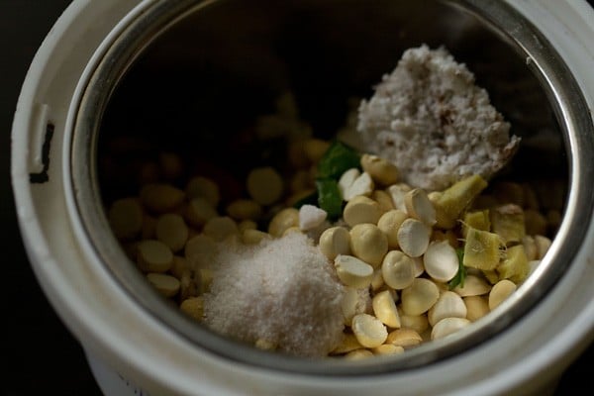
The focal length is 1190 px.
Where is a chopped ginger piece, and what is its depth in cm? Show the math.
Location: (457, 200)
Edges: (437, 224), (479, 175)
Size in pixels = √((479 − 437)² + (224 − 175)²) = 65 px
Real size ≈ 1.3 cm
Depth = focal length × real size ÷ size in pixels = 1190 × 1.3 ÷ 65 = 23.8 cm
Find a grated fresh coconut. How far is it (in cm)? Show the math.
Location: (435, 122)
Edges: (375, 88), (506, 161)
Size in pixels = √((506 − 375)² + (161 − 88)²) = 150 px
Real size ≈ 3.1 cm
Depth = focal length × real size ÷ size in pixels = 1190 × 3.1 ÷ 150 = 24.6 cm
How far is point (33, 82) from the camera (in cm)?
22.4
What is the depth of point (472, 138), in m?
0.244
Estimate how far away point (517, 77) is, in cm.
24.7
